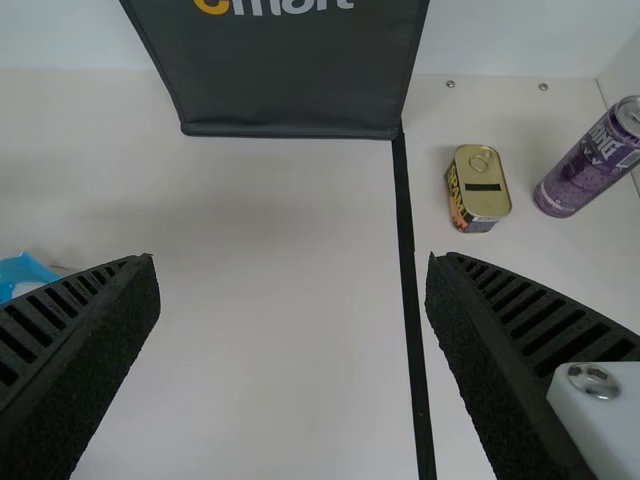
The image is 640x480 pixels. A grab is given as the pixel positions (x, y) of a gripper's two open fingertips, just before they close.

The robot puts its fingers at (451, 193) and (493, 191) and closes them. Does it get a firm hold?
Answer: No

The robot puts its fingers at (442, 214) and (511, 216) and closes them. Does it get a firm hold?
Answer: Yes

